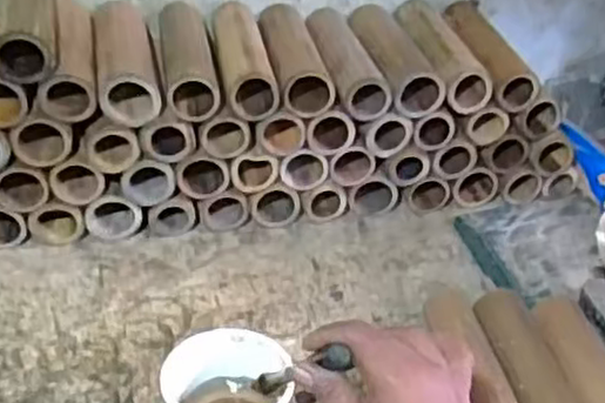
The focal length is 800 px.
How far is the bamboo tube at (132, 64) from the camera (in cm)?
83.2
